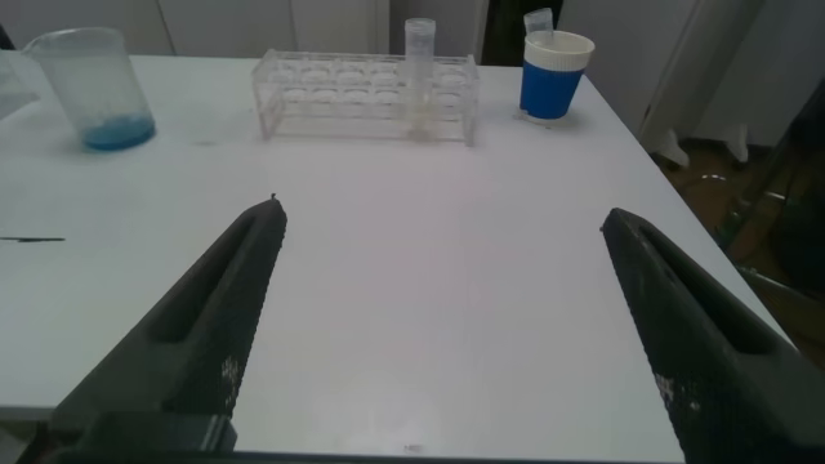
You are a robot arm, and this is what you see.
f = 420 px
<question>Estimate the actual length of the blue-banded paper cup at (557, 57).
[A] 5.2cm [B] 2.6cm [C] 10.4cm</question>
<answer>[C] 10.4cm</answer>
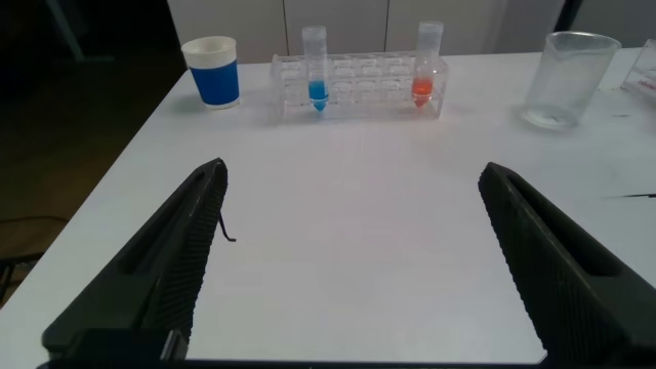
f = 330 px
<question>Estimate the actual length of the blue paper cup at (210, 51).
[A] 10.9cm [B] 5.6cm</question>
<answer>[A] 10.9cm</answer>
